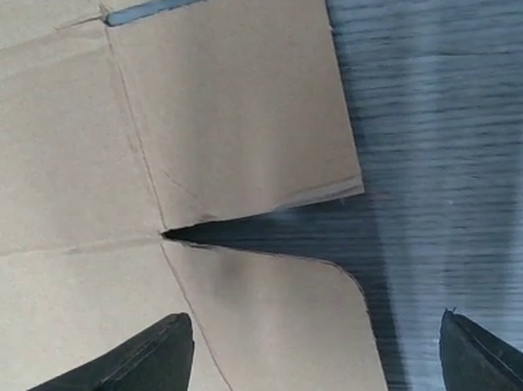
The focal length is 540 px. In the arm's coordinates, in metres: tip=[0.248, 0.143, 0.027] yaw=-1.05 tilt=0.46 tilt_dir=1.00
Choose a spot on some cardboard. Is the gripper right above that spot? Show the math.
Cardboard: at (41, 129)
Where the gripper would land: (324, 290)
Error right in the picture ≈ -0.085 m
Error up in the picture ≈ 0.047 m
Picture right, in the arm's axes = (cos(yaw), sin(yaw)) = (cos(-1.05), sin(-1.05)) = (0.498, -0.867)
Picture up, in the arm's axes = (-sin(yaw), cos(yaw)) = (0.867, 0.498)
Move = error right * picture right + error up * picture up = -0.085 * (0.498, -0.867) + 0.047 * (0.867, 0.498) = (-0.002, 0.097) m
Goal = tip + move = (0.248, 0.143) + (-0.002, 0.097) = (0.246, 0.240) m
Length of the move = sqrt((-0.002)^2 + 0.097^2) = 0.097 m
Lined up (within 0.02 m)? 0.097 >= 0.02, so no
